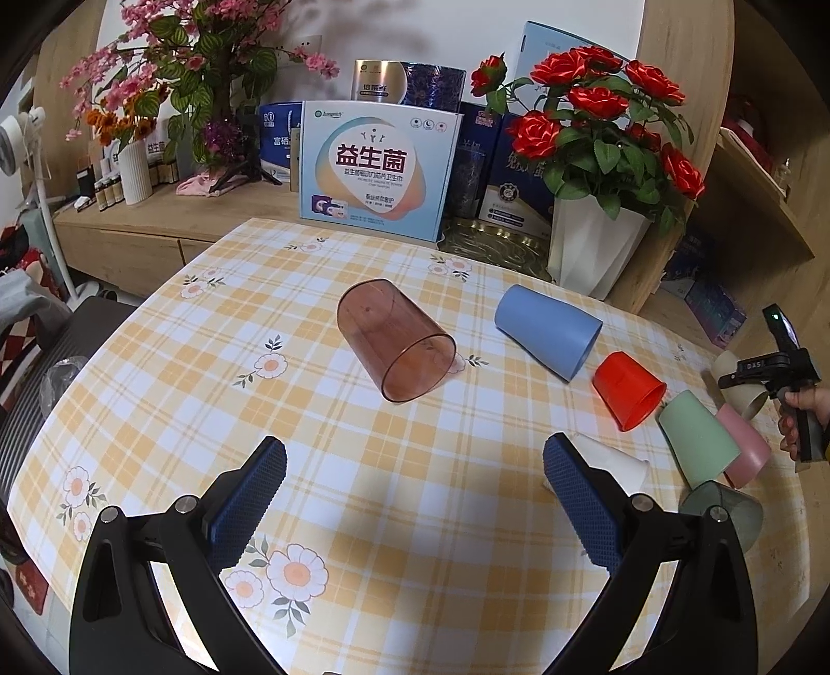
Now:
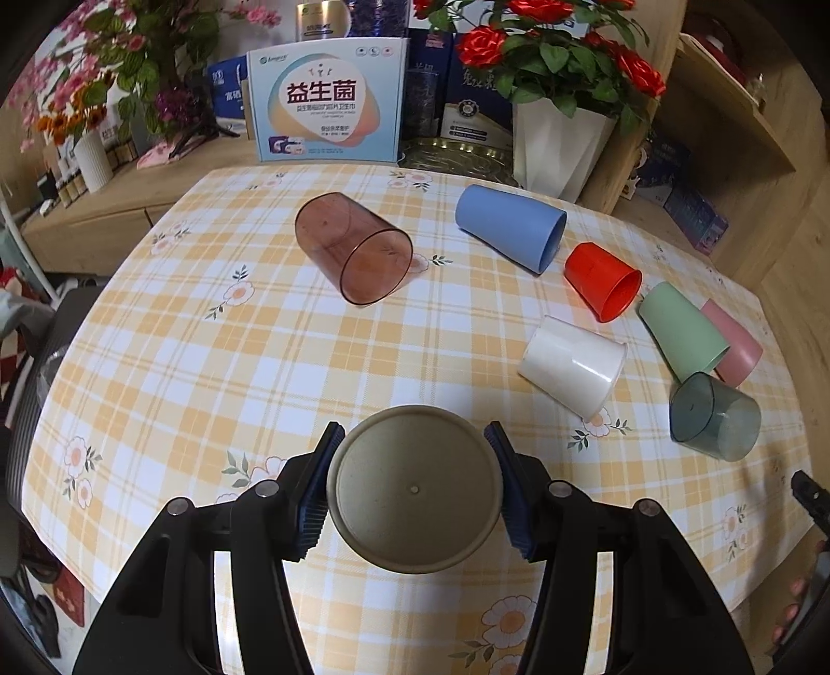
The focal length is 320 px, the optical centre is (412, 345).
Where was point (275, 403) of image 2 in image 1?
[302, 491]
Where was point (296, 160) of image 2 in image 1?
[337, 224]
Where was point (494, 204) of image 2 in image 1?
[535, 309]
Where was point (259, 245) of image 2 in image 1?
[295, 316]
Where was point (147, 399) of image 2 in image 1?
[162, 454]
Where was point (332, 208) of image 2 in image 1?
[377, 296]
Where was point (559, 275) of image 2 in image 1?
[588, 382]
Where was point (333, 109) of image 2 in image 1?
[380, 179]
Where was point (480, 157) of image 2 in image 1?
[516, 244]
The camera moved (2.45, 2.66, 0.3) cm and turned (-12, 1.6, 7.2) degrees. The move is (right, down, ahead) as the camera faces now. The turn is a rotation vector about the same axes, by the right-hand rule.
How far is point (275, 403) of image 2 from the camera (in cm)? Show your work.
In image 1: (302, 491)
Lens distortion: too large to triangulate
Depth ≈ 20.6 cm
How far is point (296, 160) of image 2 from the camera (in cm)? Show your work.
In image 1: (337, 224)
Lens distortion: too large to triangulate
Depth ≈ 49.4 cm
